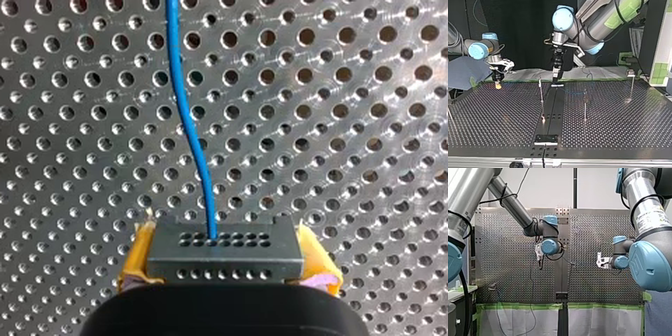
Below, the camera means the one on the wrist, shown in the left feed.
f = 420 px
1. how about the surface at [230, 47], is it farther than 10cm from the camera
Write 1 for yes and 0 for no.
1
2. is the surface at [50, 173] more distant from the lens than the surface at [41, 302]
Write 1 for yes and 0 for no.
0
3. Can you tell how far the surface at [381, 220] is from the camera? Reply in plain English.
The photo places the surface at [381, 220] at a depth of 26.5cm.
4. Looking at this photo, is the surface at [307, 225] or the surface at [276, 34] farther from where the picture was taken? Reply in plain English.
Comparing the surface at [307, 225] with the surface at [276, 34], the object at greater depth is the surface at [307, 225].
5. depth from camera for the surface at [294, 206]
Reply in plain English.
The surface at [294, 206] sits 26.8cm from the camera.
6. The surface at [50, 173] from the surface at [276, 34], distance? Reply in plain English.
The straight-line distance between the surface at [50, 173] and the surface at [276, 34] is 16.9cm.
